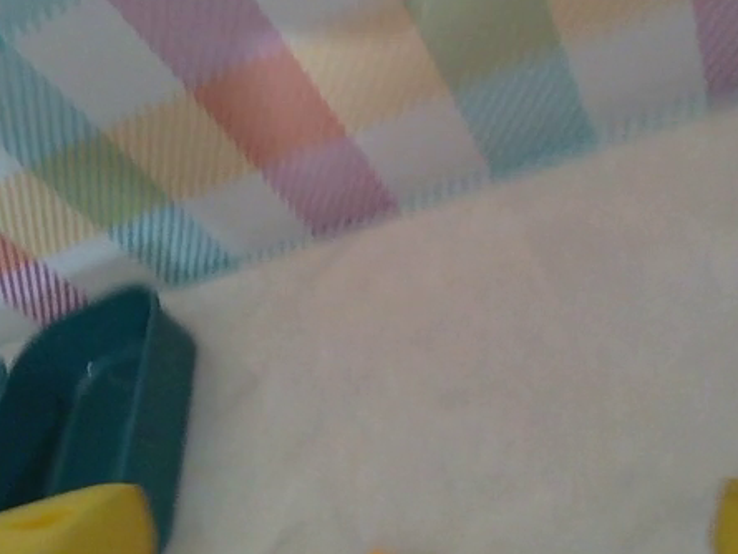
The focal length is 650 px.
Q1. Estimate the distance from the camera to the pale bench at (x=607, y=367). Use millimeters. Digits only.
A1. 378

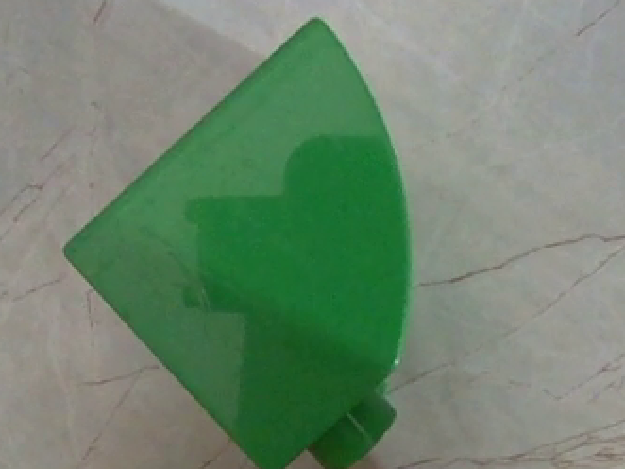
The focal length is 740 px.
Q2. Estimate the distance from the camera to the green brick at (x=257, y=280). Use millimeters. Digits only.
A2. 66

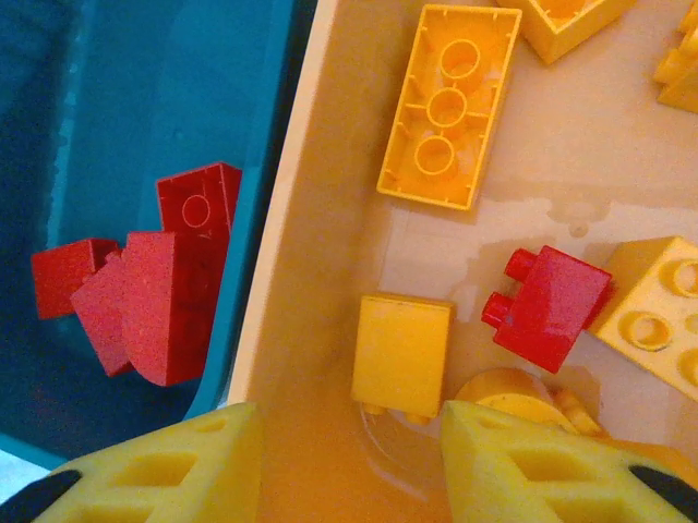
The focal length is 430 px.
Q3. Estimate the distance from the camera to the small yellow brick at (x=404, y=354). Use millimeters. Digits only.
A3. 147

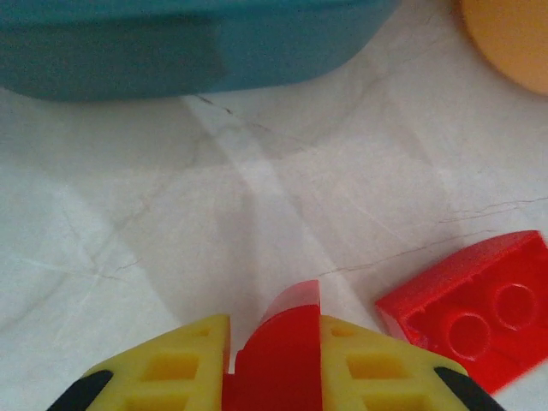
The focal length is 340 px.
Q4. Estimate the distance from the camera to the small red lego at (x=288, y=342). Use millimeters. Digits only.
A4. 74

